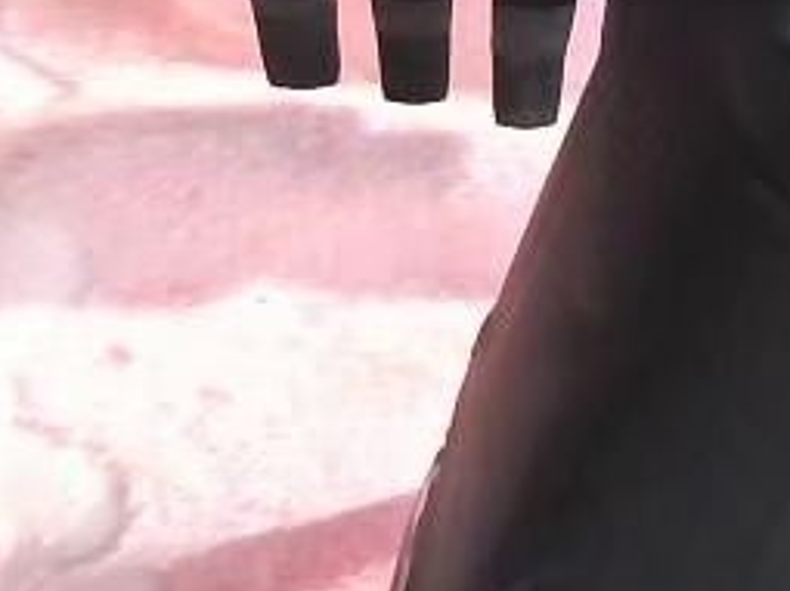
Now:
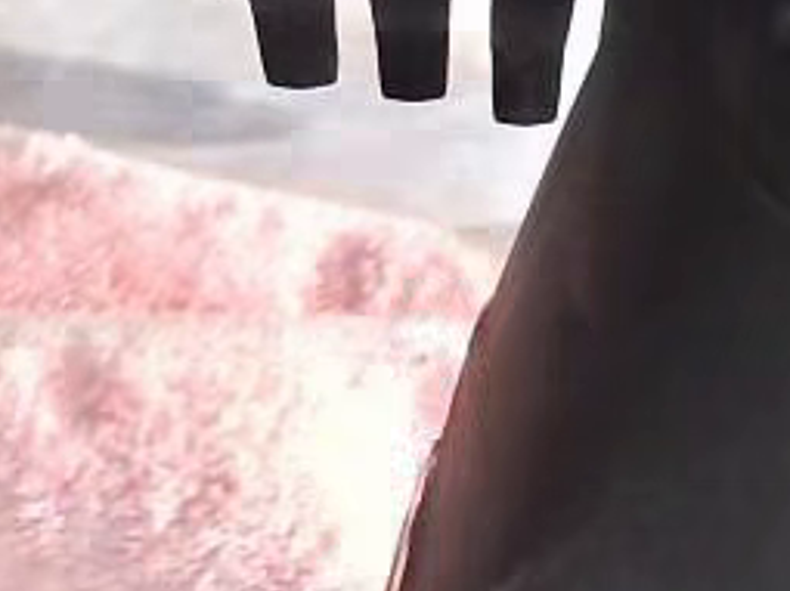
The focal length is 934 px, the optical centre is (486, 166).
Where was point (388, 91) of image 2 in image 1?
on the gripper
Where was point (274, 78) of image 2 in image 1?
on the gripper
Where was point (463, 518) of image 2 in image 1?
on the gripper
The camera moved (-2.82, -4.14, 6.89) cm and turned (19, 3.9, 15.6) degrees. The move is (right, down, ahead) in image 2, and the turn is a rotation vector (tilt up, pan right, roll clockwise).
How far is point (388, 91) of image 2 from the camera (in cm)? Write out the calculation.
Same point in image 1: it moves with the camera, so can't triangulate
Estimated depth ~ 7.4 cm
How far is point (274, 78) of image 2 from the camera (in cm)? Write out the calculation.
Same point in image 1: it moves with the camera, so can't triangulate
Estimated depth ~ 6.2 cm
